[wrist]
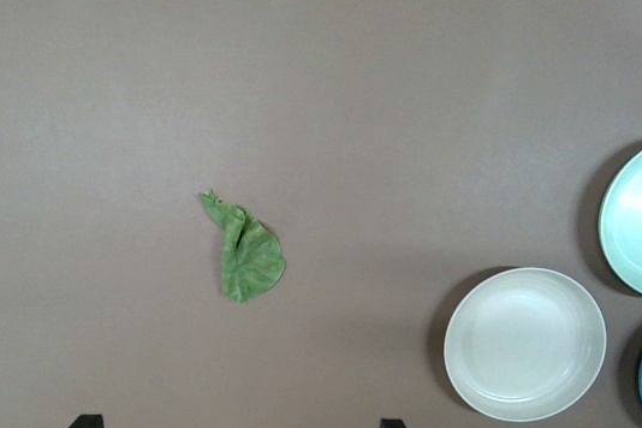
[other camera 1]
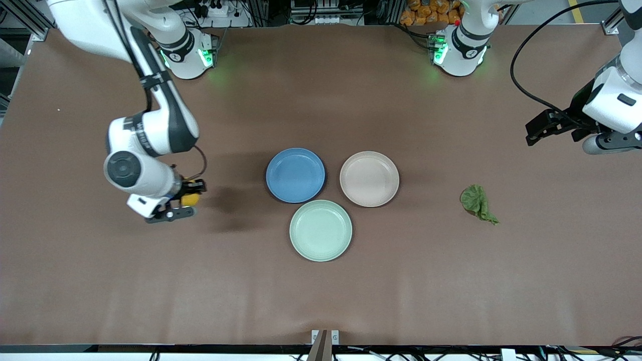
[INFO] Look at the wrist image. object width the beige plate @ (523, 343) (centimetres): 20
